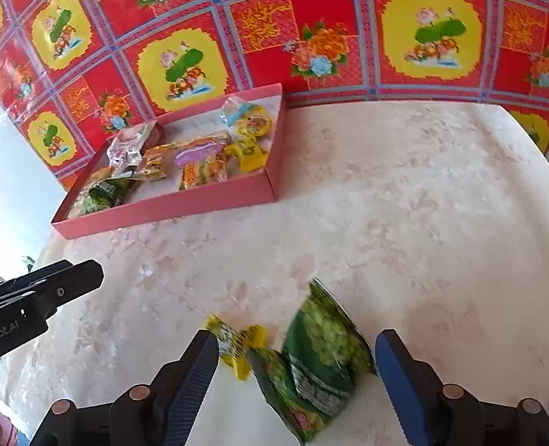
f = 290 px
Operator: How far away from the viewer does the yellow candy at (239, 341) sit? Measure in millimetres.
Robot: 143 mm.
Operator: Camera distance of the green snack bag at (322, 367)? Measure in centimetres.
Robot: 11.8 cm.
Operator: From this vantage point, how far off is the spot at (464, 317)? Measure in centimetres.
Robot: 13.2 cm.
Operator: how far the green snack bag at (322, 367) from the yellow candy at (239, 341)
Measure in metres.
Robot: 0.048 m.
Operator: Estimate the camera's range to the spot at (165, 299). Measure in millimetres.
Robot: 198 mm.
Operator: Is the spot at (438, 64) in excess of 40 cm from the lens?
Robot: Nope.
